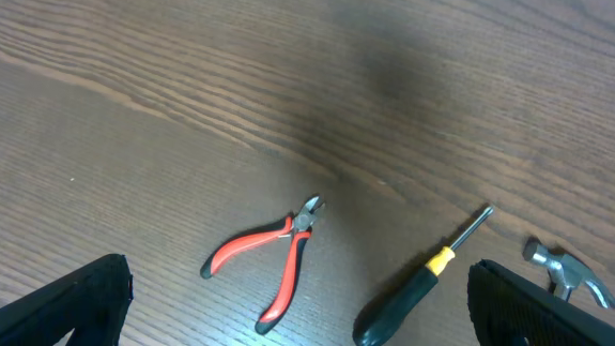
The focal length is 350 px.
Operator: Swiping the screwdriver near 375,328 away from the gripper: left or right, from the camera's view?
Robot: Right.
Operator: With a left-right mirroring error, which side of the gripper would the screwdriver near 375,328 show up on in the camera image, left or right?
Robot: Left.
